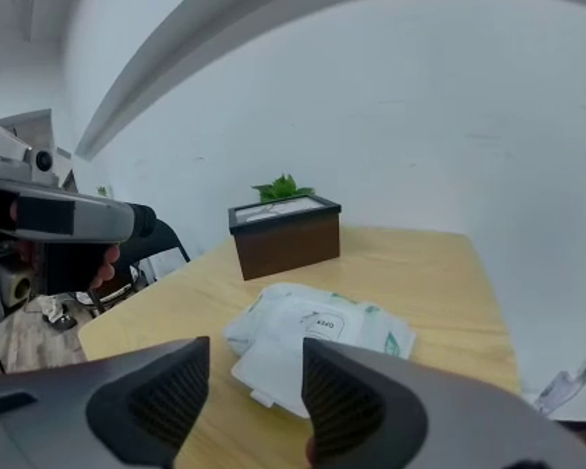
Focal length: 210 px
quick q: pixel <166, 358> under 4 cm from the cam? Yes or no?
No.
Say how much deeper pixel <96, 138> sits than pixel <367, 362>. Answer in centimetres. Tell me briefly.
129.6 cm farther.
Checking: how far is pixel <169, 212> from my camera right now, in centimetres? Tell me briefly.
It's about 107.9 cm away.
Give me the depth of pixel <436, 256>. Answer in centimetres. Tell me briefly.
Around 39.7 cm.
